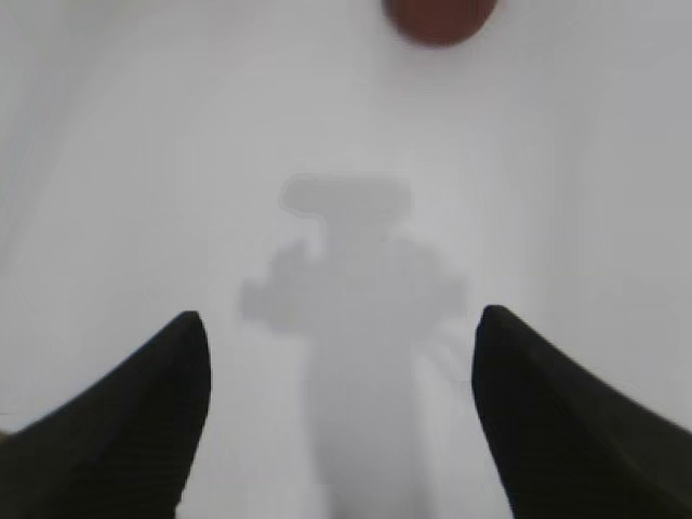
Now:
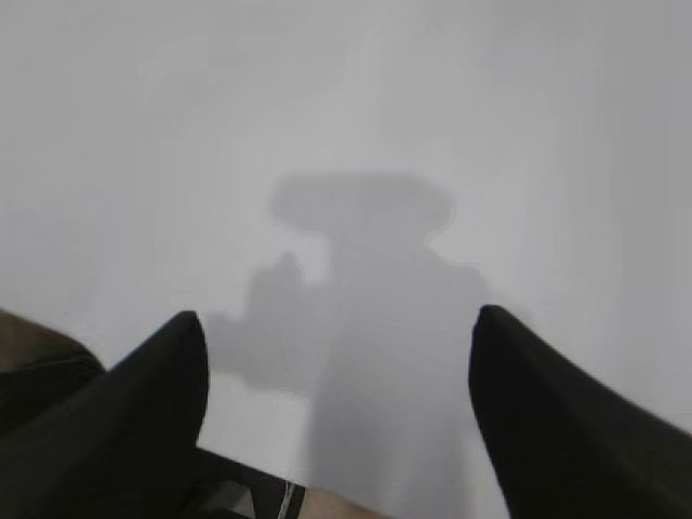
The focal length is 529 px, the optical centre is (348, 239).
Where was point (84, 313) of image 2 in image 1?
hidden
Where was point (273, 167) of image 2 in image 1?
[325, 304]
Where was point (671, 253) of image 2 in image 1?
hidden
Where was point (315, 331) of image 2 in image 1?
[343, 443]
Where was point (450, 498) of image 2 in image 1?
out of view
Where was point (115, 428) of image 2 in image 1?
on the gripper
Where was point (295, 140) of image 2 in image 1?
[344, 285]
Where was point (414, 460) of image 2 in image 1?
out of view
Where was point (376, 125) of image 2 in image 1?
[408, 281]
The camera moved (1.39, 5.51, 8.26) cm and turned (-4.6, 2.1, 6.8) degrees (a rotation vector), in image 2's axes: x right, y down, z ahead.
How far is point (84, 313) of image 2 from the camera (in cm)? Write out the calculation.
Same point in image 1: hidden, so can't triangulate
Depth by eye: about 25.7 cm
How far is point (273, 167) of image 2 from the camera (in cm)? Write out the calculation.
Same point in image 1: (325, 304)
Lens distortion: small
With the camera's turn undone = (325, 304) rotated by (4.6, -2.1, -6.8) degrees = (311, 265)
Shift in y = 265 - 167 = 98 px
Pixels from centre = 265 - 239 = 26 px
Depth = (focal length * move down - pixels from centre * move ahead) / shift = (529 * 5.51 - 26 * 8.26) / 98 = (2914.79 - 214.76) / 98 = 2700.03 / 98 = 27.6 cm
